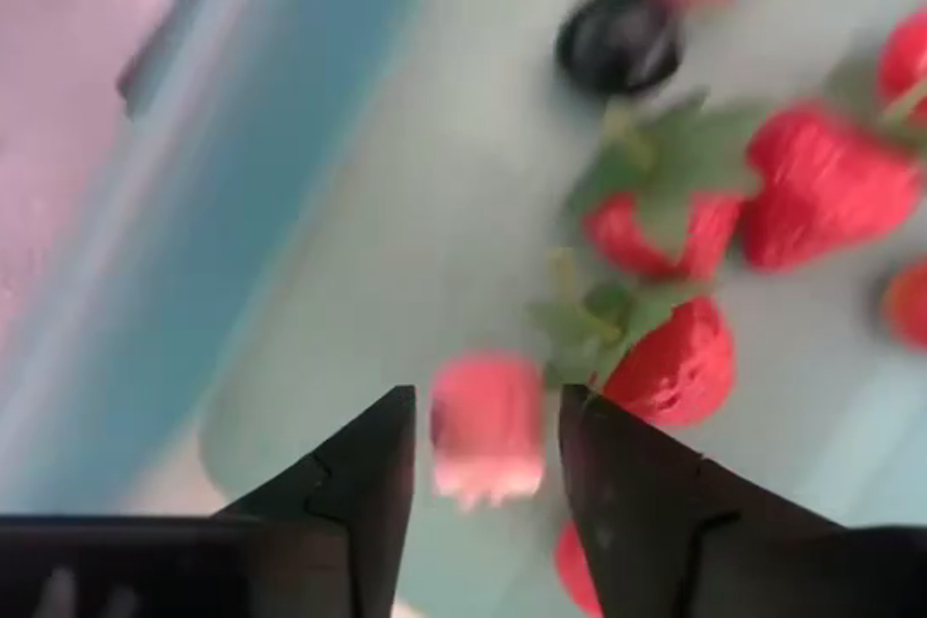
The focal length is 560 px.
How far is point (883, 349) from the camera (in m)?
0.136
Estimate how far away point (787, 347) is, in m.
0.137
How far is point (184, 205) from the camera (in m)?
0.141
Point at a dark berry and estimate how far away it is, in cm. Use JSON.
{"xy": [620, 43], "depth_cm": 11.7}
